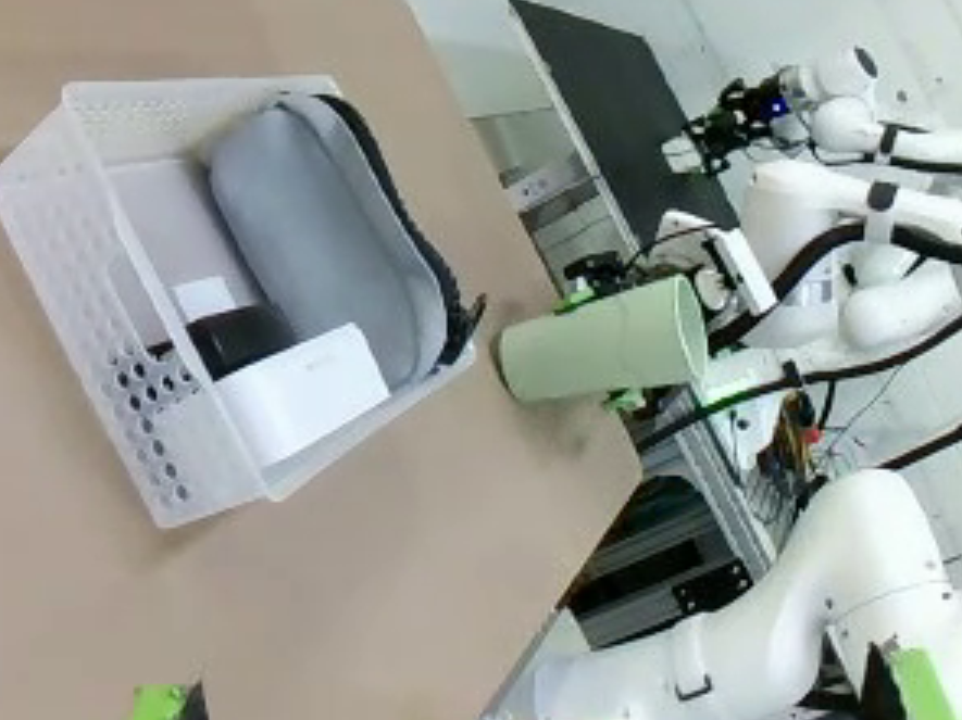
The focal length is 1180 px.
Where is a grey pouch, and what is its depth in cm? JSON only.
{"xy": [327, 236], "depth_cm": 70.1}
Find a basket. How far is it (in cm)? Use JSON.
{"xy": [102, 203], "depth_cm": 51.4}
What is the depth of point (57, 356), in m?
0.543
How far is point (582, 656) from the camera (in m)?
1.103
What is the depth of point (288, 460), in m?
0.561
